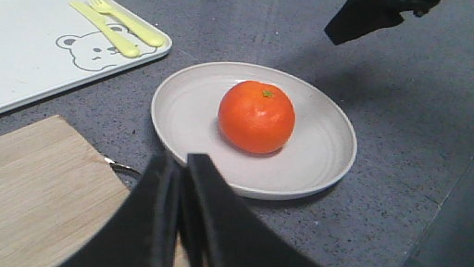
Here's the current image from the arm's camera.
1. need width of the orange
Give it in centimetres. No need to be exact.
Probably around 7 cm.
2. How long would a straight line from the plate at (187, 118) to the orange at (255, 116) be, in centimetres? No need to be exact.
Approximately 8 cm.
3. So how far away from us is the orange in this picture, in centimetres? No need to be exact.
Maybe 41 cm.
